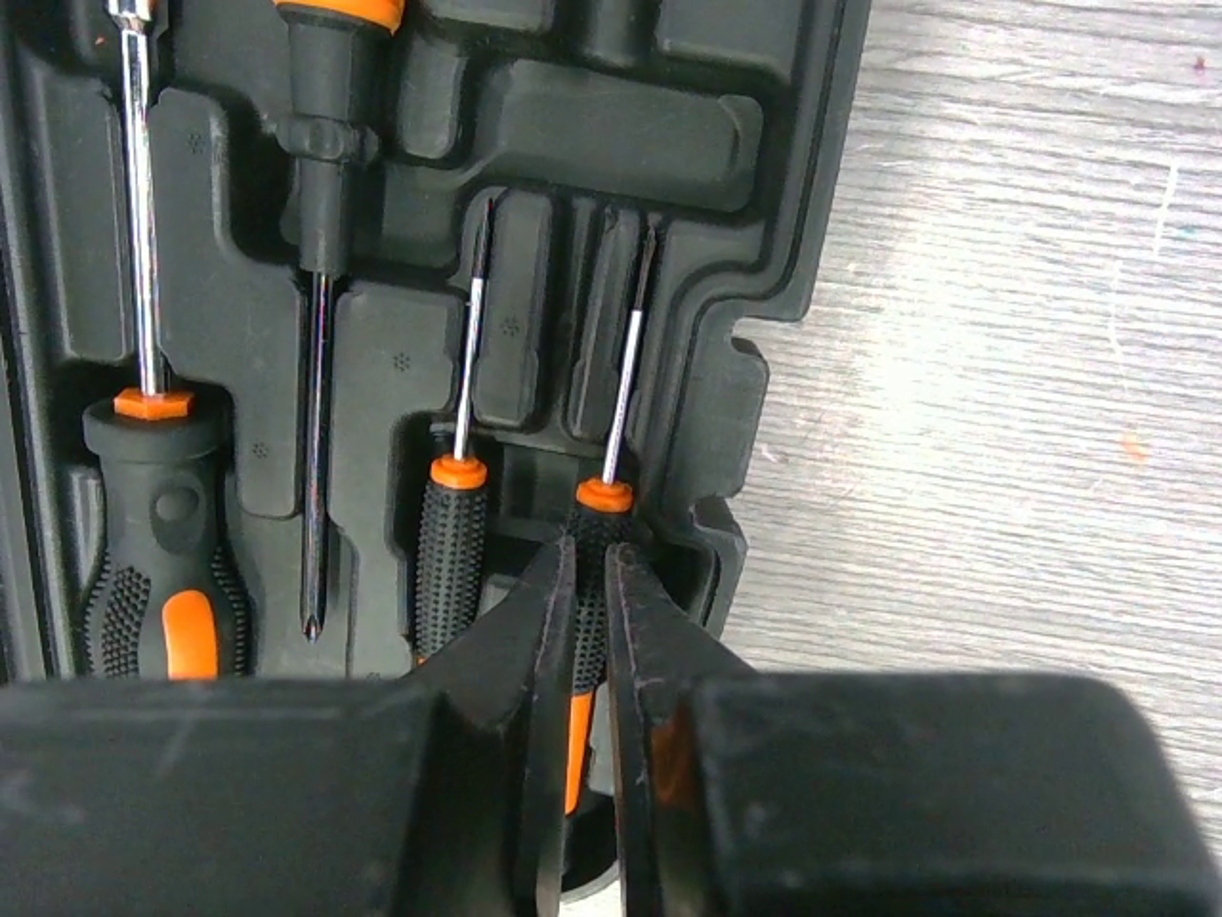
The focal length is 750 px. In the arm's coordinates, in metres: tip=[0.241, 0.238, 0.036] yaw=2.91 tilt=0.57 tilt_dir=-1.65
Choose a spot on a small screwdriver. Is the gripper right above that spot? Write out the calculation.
Small screwdriver: pixel (600, 511)
Spot straight below the gripper: (603, 508)
Error right in the picture ≈ 0.003 m
Error up in the picture ≈ 0.011 m
Picture right, in the arm's axes = (cos(yaw), sin(yaw)) = (cos(2.91), sin(2.91)) = (-0.973, 0.230)
Picture up, in the arm's axes = (-sin(yaw), cos(yaw)) = (-0.230, -0.973)
Move = error right × picture right + error up × picture up = 0.003 × (-0.973, 0.230) + 0.011 × (-0.230, -0.973) = (-0.005, -0.010) m
Target = tip + move = (0.241, 0.238) + (-0.005, -0.010) = (0.236, 0.228) m
Length of the move = √((-0.005)² + (-0.010)²) = 0.011 m
Lined up (within 0.02 m)? 0.011 < 0.02, so yes
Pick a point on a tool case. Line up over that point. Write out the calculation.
Tool case: pixel (690, 119)
Spot straight below the gripper: (603, 508)
Error right in the picture ≈ 0.018 m
Error up in the picture ≈ 0.082 m
Picture right, in the arm's axes = (cos(yaw), sin(yaw)) = (cos(2.91), sin(2.91)) = (-0.973, 0.230)
Picture up, in the arm's axes = (-sin(yaw), cos(yaw)) = (-0.230, -0.973)
Move = error right × picture right + error up × picture up = 0.018 × (-0.973, 0.230) + 0.082 × (-0.230, -0.973) = (-0.036, -0.076) m
Target = tip + move = (0.241, 0.238) + (-0.036, -0.076) = (0.205, 0.162) m
Length of the move = √((-0.036)² + (-0.076)²) = 0.084 m
Lined up already (within 0.02 m)? 0.084 ≥ 0.02, so no
